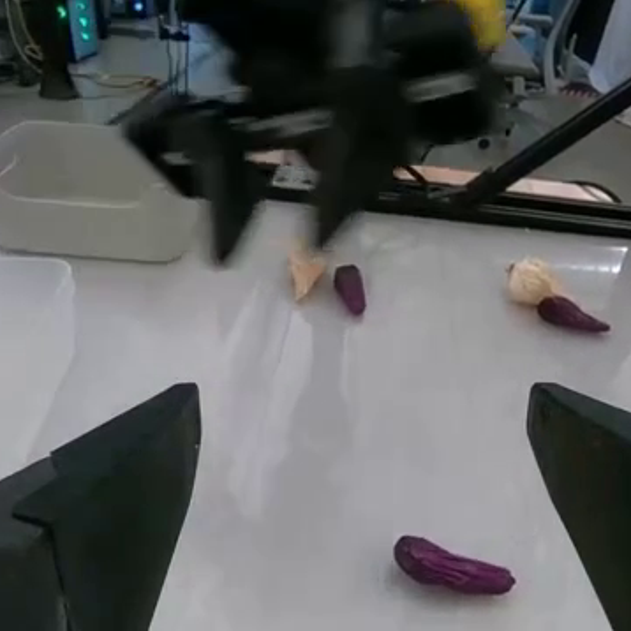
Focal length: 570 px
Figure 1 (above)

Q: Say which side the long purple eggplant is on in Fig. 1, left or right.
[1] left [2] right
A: 2
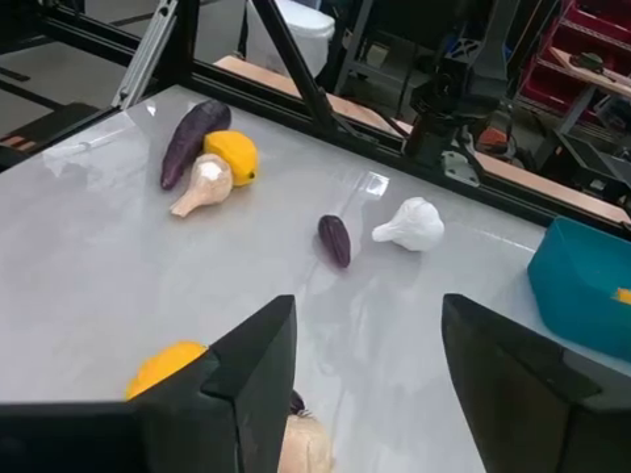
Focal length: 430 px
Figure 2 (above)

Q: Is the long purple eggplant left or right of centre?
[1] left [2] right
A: 1
